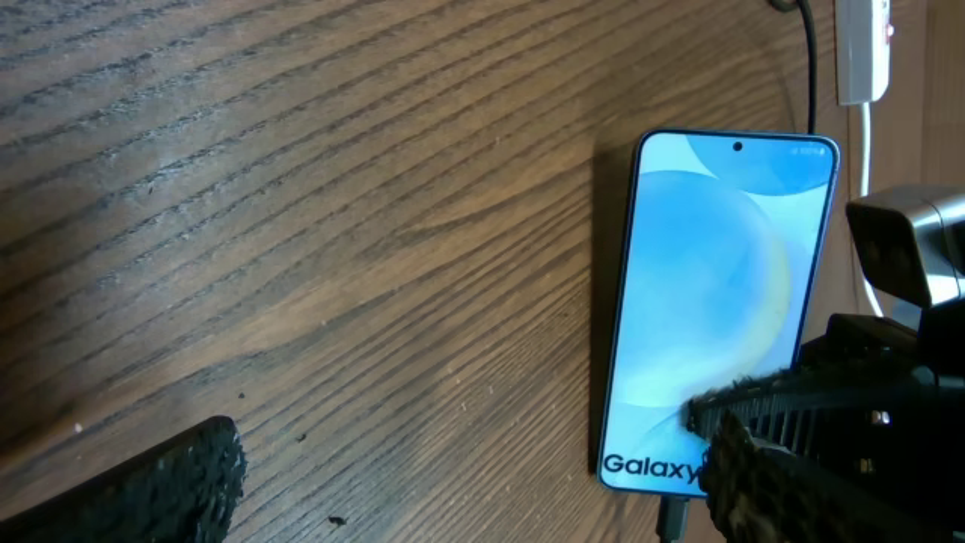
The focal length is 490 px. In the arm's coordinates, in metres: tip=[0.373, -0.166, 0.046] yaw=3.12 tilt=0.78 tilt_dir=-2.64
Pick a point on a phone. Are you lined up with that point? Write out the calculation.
Phone: at (732, 189)
Going straight down, the gripper lands at: (347, 374)
Error right in the picture ≈ 0.133 m
Error up in the picture ≈ 0.058 m
Picture right, in the arm's axes = (cos(yaw), sin(yaw)) = (cos(3.12), sin(3.12)) = (-1.000, 0.022)
Picture up, in the arm's axes = (-sin(yaw), cos(yaw)) = (-0.022, -1.000)
Move = error right · picture right + error up · picture up = 0.133 · (-1.000, 0.022) + 0.058 · (-0.022, -1.000) = (-0.134, -0.055) m
New position = tip + move = (0.373, -0.166) + (-0.134, -0.055) = (0.239, -0.221) m
Length of the move = √((-0.134)² + (-0.055)²) = 0.145 m
Lined up (within 0.02 m)? 0.145 ≥ 0.02, so no
